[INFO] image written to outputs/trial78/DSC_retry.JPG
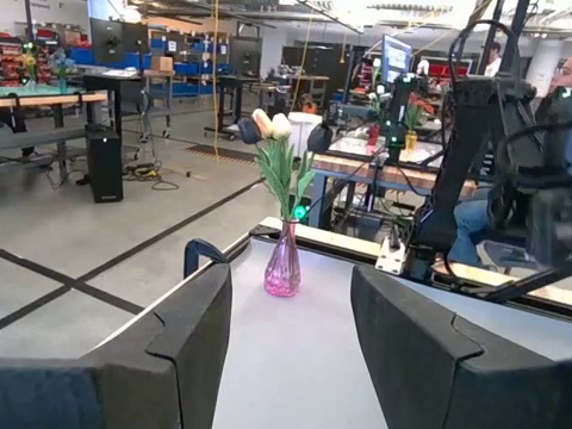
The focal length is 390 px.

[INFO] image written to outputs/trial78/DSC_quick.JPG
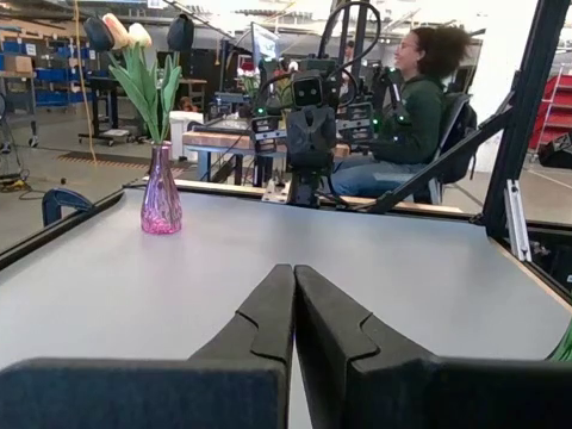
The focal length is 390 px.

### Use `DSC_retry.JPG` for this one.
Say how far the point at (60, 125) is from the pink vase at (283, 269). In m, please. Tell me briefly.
I get 3.55 m.

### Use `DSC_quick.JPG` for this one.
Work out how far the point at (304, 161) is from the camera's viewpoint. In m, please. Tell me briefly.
The depth is 0.74 m.

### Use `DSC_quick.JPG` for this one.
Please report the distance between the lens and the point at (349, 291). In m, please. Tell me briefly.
Estimated at 0.50 m.

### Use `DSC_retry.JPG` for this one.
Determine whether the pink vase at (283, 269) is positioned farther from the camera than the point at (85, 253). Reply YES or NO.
NO

